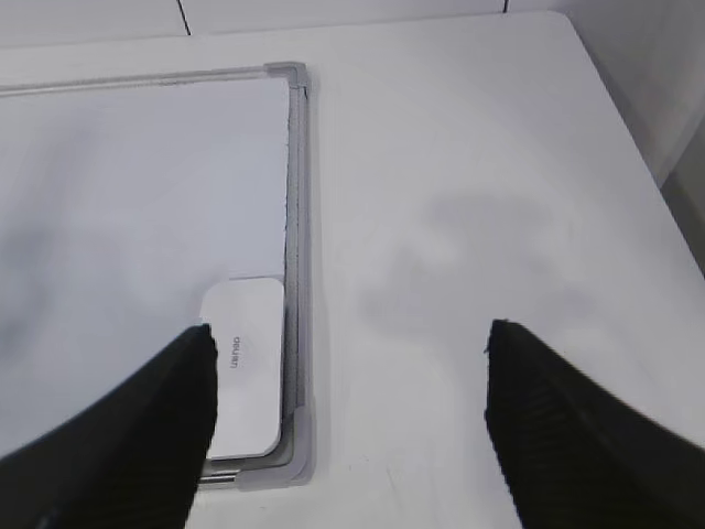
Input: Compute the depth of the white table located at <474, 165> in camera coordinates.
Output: The white table located at <474, 165> sits about 0.511 metres away.
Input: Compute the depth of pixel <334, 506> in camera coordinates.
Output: Pixel <334, 506> sits about 0.348 metres away.
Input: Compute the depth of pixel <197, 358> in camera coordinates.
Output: Pixel <197, 358> sits about 0.106 metres away.
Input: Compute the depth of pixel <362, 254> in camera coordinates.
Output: Pixel <362, 254> sits about 0.458 metres away.
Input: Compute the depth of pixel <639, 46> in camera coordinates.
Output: Pixel <639, 46> sits about 0.702 metres away.
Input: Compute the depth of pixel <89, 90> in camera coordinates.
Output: Pixel <89, 90> sits about 0.596 metres away.
